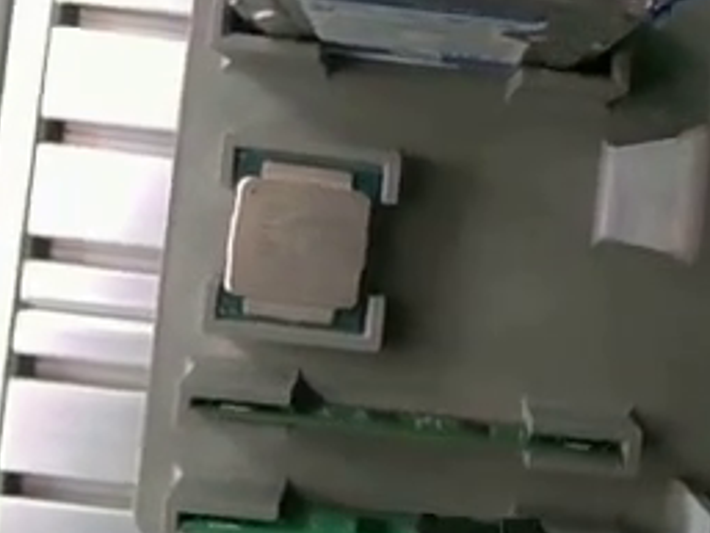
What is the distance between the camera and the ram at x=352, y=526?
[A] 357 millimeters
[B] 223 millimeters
[A] 357 millimeters
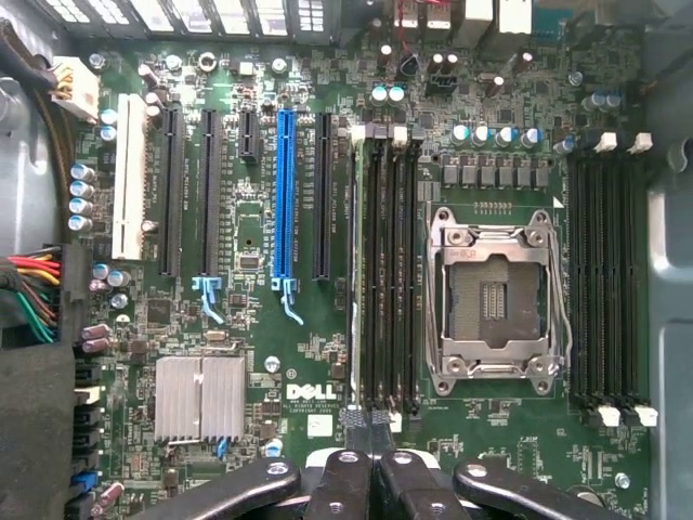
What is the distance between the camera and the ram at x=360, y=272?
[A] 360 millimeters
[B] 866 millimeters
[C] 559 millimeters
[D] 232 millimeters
[D] 232 millimeters
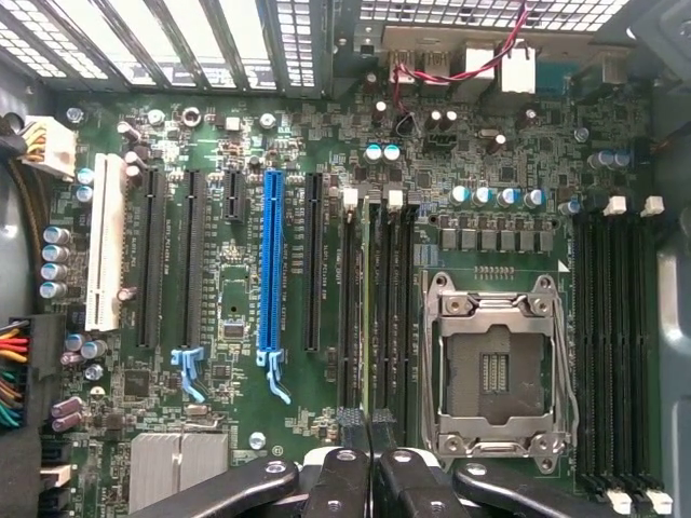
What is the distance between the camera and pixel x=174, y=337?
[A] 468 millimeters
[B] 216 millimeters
[B] 216 millimeters
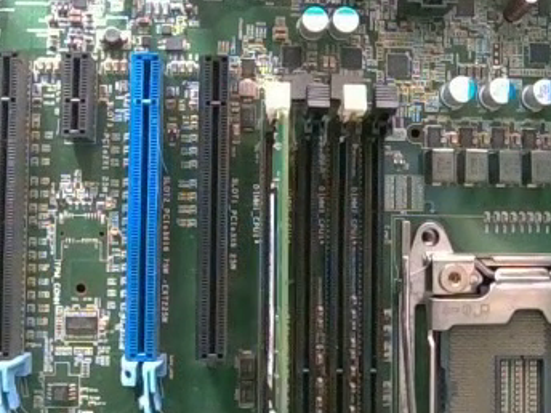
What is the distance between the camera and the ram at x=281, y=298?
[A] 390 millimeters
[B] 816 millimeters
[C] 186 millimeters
[C] 186 millimeters
